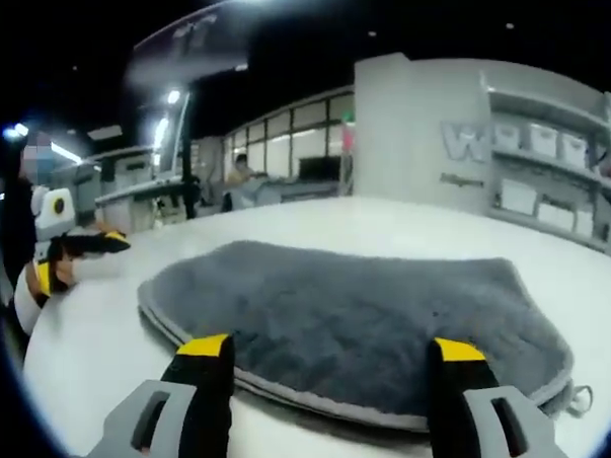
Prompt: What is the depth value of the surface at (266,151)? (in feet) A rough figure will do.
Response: about 16 ft

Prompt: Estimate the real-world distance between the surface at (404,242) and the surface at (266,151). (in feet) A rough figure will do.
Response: about 17 ft

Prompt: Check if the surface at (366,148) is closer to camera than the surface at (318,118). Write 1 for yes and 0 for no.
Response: 1

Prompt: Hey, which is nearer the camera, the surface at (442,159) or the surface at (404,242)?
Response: the surface at (404,242)

